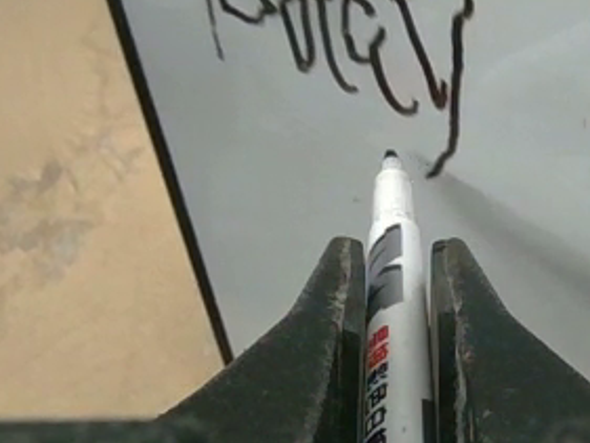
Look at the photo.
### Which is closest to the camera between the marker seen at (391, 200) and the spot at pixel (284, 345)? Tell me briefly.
The spot at pixel (284, 345) is closer to the camera.

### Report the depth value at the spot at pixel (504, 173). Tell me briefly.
Maybe 20.3 cm.

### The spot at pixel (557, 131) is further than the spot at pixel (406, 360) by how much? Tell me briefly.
About 7.1 cm.

